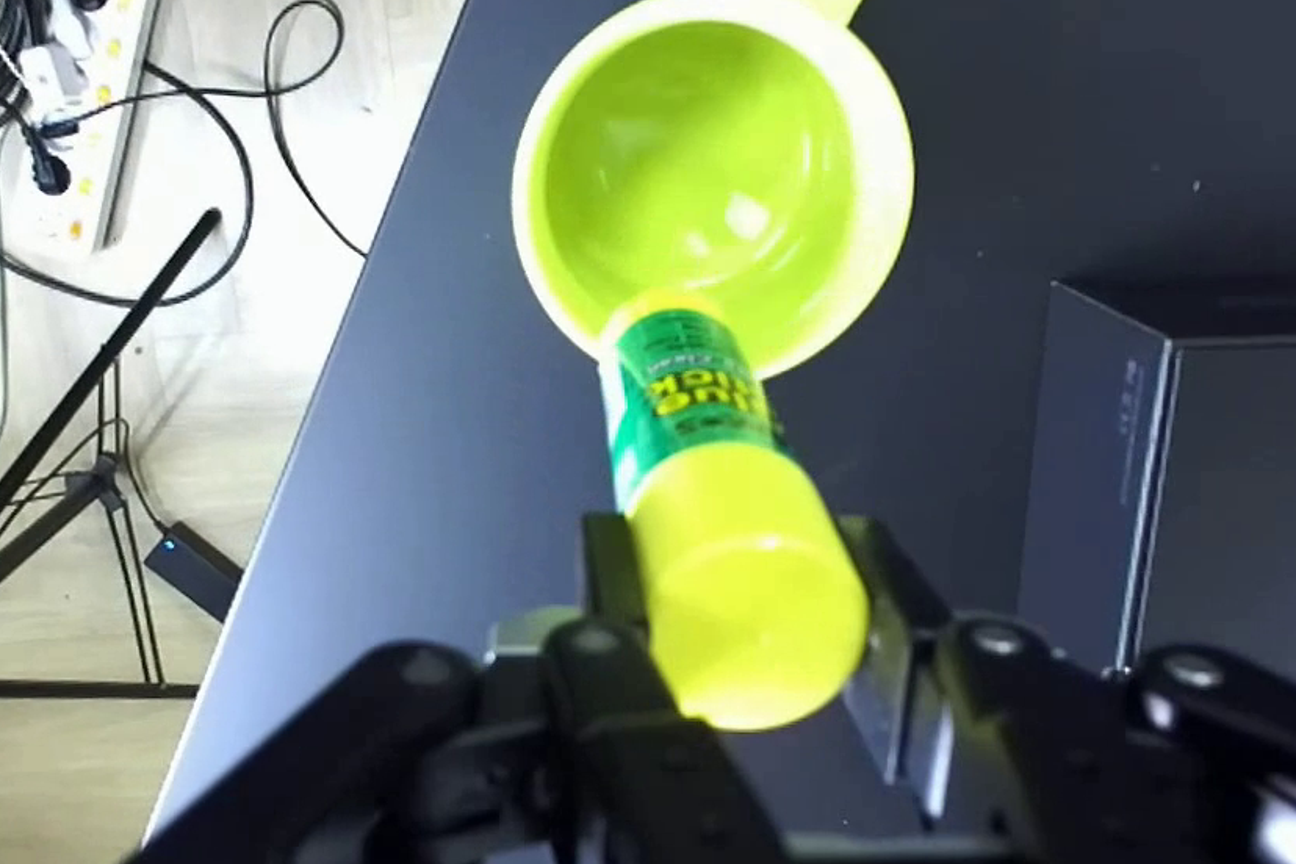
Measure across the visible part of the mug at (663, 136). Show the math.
Physical size ≈ 8.1 cm
Edges: (522, 136), (908, 136)
Size in the image = 908 - 522 = 386 px
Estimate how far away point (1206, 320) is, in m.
0.29
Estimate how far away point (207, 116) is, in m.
1.07
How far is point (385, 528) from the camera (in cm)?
38.3
